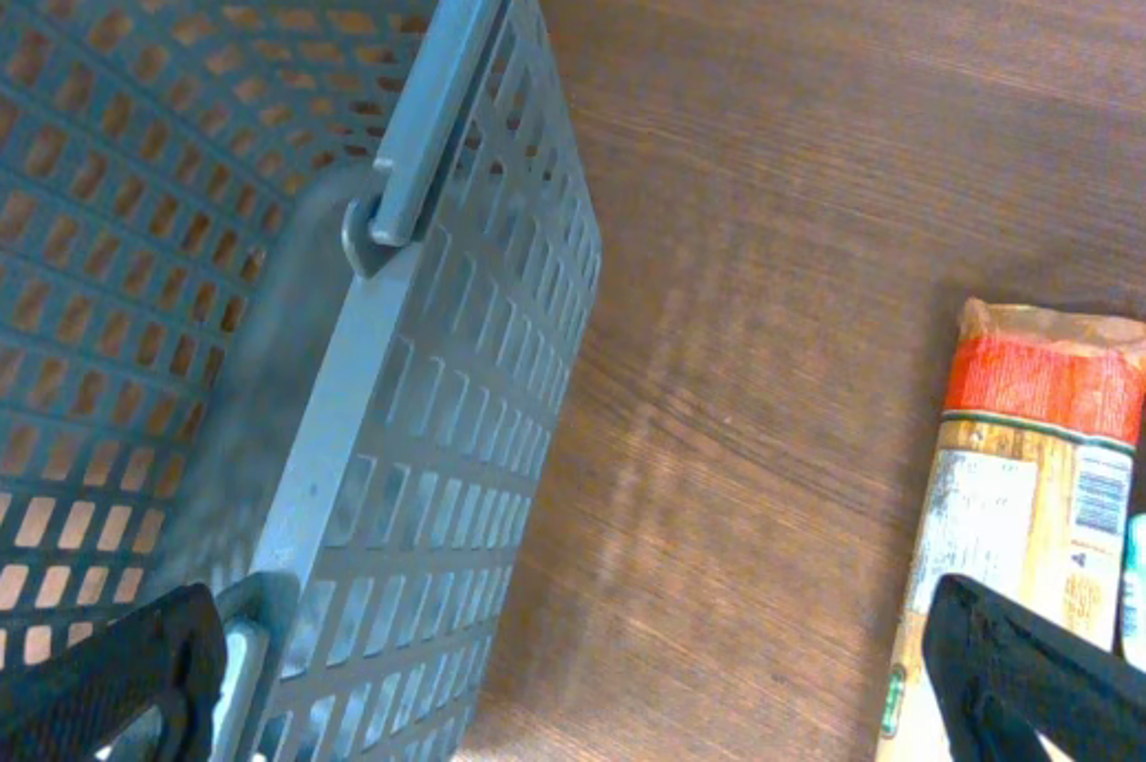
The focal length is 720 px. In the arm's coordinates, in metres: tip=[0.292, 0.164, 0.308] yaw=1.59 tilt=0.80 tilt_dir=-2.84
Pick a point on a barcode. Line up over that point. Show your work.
Barcode: pixel (1103, 465)
Going straight down, the gripper lands at: (739, 599)
Gap right in the image ≈ 0.172 m
Gap up in the image ≈ 0.061 m
Image right, in the arm's axes = (cos(yaw), sin(yaw)) = (cos(1.59), sin(1.59)) = (-0.019, 1.000)
Image up, in the arm's axes = (-sin(yaw), cos(yaw)) = (-1.000, -0.019)
Move = gap right × image right + gap up × image up = 0.172 × (-0.019, 1.000) + 0.061 × (-1.000, -0.019) = (-0.064, 0.171) m
Target = tip + move = (0.292, 0.164) + (-0.064, 0.171) = (0.228, 0.335) m
Distance to move = √((-0.064)² + 0.171²) = 0.183 m
Already lined up (within 0.02 m)? 0.183 ≥ 0.02, so no
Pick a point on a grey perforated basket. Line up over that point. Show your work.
Grey perforated basket: pixel (184, 408)
Going straight down, the gripper lands at: (739, 599)
Gap right in the image ≈ -0.328 m
Gap up in the image ≈ 0.110 m
Image right, in the arm's axes = (cos(yaw), sin(yaw)) = (cos(1.59), sin(1.59)) = (-0.019, 1.000)
Image up, in the arm's axes = (-sin(yaw), cos(yaw)) = (-1.000, -0.019)
Move = gap right × image right + gap up × image up = -0.328 × (-0.019, 1.000) + 0.110 × (-1.000, -0.019) = (-0.104, -0.330) m
Target = tip + move = (0.292, 0.164) + (-0.104, -0.330) = (0.188, -0.166) m
Distance to move = √((-0.104)² + (-0.330)²) = 0.346 m
Already lined up (within 0.02 m)? 0.346 ≥ 0.02, so no
